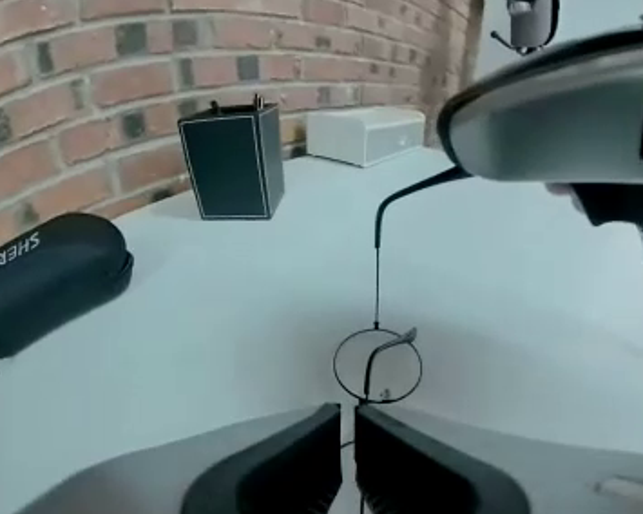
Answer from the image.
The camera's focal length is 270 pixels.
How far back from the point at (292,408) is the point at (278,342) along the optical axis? 3.7cm behind.
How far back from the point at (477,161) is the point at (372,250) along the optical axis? 19.2cm behind.
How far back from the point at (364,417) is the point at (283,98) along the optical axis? 39.0cm behind.
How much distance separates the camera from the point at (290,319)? That's 19.3cm.
